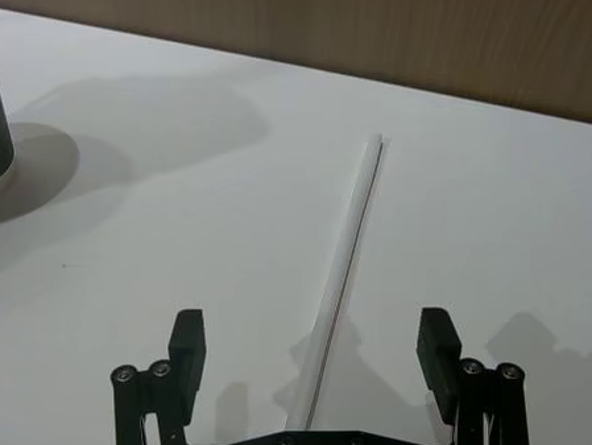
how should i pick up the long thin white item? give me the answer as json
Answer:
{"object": "long thin white stick or tube", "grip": "close the fingers across its narrow width", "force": "gentle", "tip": "grab near the middle so it stays balanced"}
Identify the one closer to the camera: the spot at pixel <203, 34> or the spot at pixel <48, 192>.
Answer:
spot at pixel <48, 192>
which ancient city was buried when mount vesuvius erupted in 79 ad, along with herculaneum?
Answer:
pompeii
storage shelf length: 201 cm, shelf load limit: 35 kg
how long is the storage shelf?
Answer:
201 cm
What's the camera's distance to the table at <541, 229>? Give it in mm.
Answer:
285
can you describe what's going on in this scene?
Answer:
a black gripper is open over a white surface, with a long thin white stick or tube lying between its fingers. part of a dark rounded object shows at the left edge, and there are soft shadows around. a brown wood-look panel runs along the top.
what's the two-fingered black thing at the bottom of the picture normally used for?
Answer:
it's a gripper, used for grabbing and holding objects.
